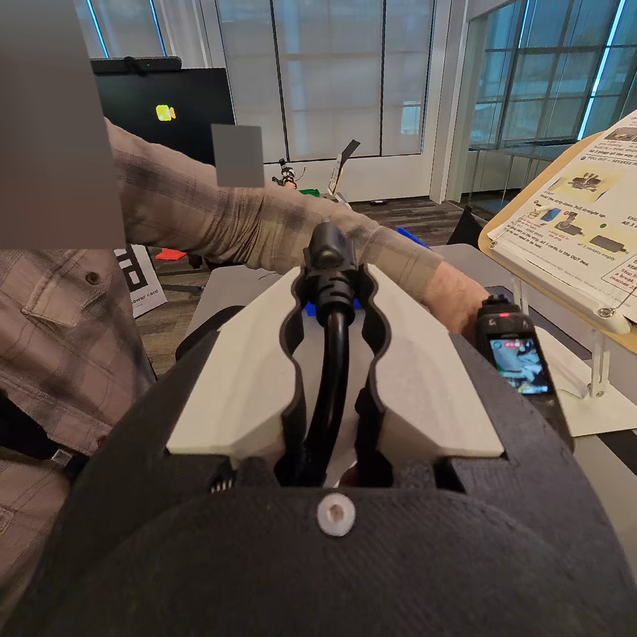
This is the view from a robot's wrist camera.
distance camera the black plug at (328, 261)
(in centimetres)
13 cm

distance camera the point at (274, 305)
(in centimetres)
11 cm

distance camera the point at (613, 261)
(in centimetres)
32 cm

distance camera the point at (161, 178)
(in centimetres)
32 cm

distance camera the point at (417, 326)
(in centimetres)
10 cm

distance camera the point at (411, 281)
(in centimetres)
31 cm

